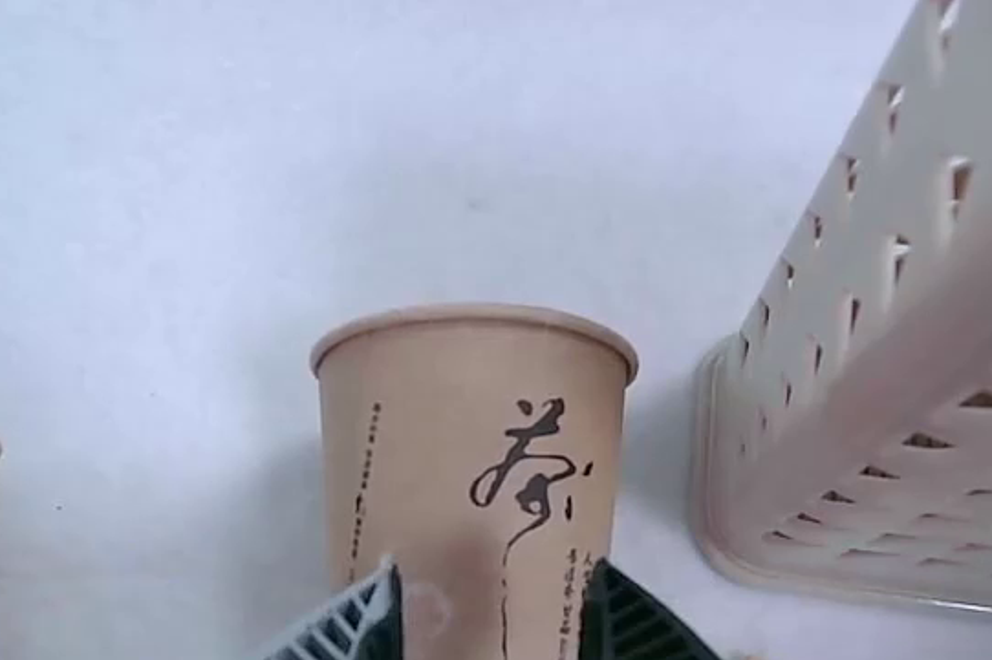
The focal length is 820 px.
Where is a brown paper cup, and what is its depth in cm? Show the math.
Location: (473, 417)
Edge pixels: (330, 539), (608, 539)
Size in pixels = 608 − 330 = 278 px
Real size ≈ 5.1 cm
Distance = focal length × real size / size in pixels = 820 × 5.1 / 278 = 15.0 cm
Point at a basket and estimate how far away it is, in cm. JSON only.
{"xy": [862, 465], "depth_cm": 13.6}
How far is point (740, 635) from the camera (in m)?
0.205
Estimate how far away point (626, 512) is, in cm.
21.7
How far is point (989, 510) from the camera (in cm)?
14.1
